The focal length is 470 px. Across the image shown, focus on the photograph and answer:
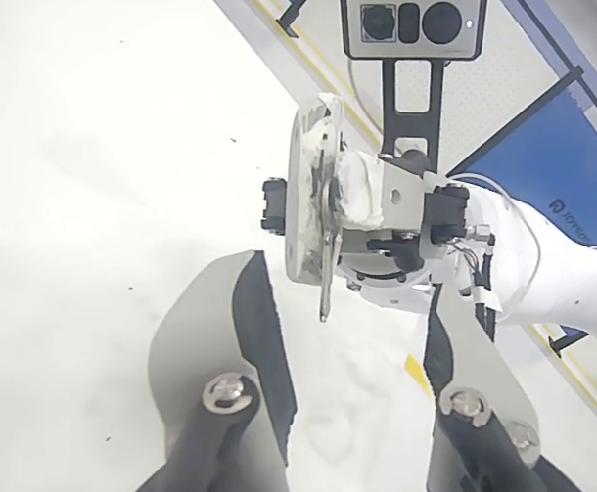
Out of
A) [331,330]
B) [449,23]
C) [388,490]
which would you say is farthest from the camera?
[388,490]

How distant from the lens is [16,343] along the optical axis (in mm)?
256

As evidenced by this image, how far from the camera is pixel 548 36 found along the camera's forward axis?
262.3cm

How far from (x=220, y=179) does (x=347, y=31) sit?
0.261 m

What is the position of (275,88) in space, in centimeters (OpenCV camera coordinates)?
(-3.1, -22.9, 72.2)

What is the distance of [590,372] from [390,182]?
4084 mm

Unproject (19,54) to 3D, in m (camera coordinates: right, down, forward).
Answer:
(-0.209, -0.143, 0.393)

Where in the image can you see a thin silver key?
(324, 276)

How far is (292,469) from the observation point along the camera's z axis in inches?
12.63

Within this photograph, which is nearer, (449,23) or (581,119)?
(449,23)

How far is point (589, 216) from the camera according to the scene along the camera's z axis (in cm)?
291.5

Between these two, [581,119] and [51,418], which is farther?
[581,119]

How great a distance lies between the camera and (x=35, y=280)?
286 millimetres

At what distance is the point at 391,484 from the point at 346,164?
165.7 cm

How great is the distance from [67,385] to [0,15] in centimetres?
31.2

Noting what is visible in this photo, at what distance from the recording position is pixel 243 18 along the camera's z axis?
2.951m

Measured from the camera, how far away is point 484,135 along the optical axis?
298.5 cm

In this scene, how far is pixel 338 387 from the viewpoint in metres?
0.408
